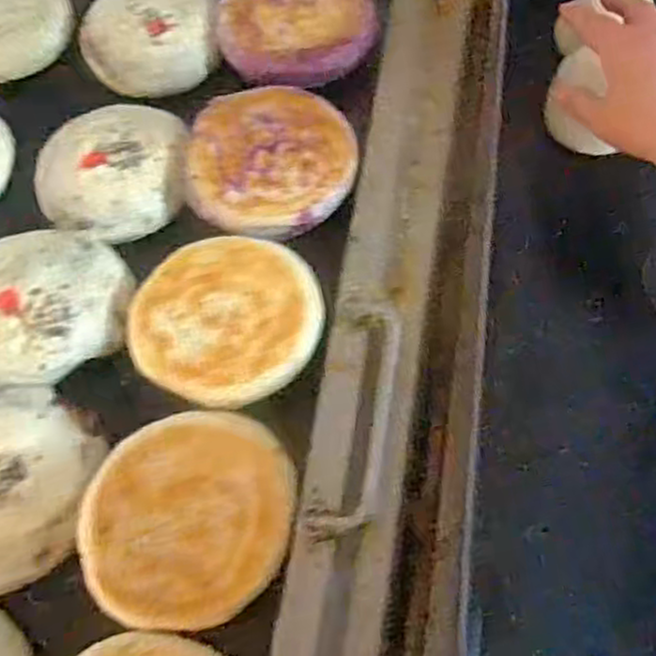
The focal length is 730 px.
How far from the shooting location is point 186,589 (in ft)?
1.269

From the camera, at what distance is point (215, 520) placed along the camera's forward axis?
400 millimetres

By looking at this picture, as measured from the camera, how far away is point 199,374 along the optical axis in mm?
426

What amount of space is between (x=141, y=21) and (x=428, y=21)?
206mm

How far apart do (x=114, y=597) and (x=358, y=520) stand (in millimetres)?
122

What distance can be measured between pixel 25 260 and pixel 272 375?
0.563 feet

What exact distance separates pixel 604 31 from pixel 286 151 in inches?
8.66

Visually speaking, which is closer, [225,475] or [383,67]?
[225,475]

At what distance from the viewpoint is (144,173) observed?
1.573 feet

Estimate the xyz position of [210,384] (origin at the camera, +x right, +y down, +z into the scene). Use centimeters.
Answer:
(-6.2, 2.9, 42.3)

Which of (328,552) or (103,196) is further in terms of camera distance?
(103,196)

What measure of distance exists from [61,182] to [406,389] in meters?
0.254

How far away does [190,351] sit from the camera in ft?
1.416

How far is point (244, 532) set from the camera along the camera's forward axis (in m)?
0.397

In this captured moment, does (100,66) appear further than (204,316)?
Yes

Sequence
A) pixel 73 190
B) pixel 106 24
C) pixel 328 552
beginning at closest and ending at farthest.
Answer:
1. pixel 328 552
2. pixel 73 190
3. pixel 106 24

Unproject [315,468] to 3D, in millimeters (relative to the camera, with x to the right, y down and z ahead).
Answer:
(-4, 75, 410)

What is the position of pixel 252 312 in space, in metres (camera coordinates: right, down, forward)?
(-0.041, -0.010, 0.435)

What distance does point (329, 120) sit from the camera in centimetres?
47.5

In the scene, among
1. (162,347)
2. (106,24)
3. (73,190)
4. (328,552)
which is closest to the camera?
(328,552)

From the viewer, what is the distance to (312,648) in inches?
15.11

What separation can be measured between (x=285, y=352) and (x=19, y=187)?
0.823ft

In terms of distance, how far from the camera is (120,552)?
1.302 ft
